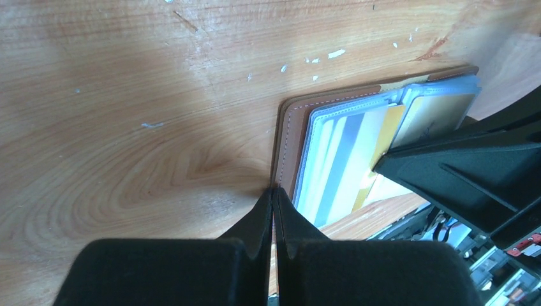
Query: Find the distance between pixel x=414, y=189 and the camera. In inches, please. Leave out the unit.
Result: 6.9
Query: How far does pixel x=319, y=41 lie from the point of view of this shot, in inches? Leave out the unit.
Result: 4.3
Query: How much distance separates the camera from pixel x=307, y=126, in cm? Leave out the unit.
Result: 12.8
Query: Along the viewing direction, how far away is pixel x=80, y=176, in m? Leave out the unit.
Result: 0.090
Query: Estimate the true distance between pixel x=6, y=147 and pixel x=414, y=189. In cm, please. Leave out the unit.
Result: 19.3
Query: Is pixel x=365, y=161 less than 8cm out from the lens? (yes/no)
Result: No.
